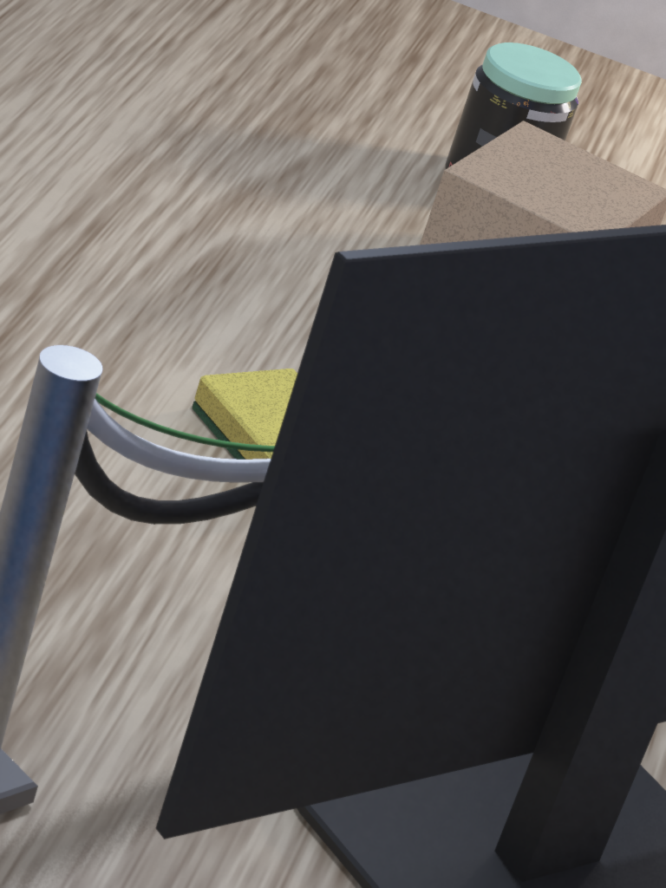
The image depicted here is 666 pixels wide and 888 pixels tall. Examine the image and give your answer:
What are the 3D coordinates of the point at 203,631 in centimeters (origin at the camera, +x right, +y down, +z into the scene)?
(-7.4, 10.7, 155.1)

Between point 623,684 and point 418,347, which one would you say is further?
point 623,684

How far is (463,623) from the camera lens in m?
1.30

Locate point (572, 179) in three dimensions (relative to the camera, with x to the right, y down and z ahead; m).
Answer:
(0.174, -0.192, 1.972)

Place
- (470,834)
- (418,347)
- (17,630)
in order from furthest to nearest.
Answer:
(470,834)
(17,630)
(418,347)

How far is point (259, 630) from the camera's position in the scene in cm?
121.9

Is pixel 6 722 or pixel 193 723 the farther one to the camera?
pixel 6 722

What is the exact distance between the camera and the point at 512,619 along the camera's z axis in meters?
1.33

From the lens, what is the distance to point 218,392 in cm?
172.7

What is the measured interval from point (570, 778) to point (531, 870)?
0.06 metres

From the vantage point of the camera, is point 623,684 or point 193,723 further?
point 623,684

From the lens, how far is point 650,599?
133.6cm

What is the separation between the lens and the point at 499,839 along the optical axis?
1433 mm

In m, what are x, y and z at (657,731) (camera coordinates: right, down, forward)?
(0.190, 0.168, 1.591)

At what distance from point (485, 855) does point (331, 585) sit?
0.27 meters

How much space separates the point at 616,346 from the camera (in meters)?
1.25

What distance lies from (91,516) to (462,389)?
1.534ft

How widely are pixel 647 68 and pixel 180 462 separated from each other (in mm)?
1229

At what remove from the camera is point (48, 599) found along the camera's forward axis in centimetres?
153.6

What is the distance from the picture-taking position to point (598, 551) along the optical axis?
1.33 meters

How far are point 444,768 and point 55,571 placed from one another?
11.92 inches

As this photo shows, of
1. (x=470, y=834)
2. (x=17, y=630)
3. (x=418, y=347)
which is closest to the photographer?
(x=418, y=347)

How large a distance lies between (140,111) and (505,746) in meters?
0.86
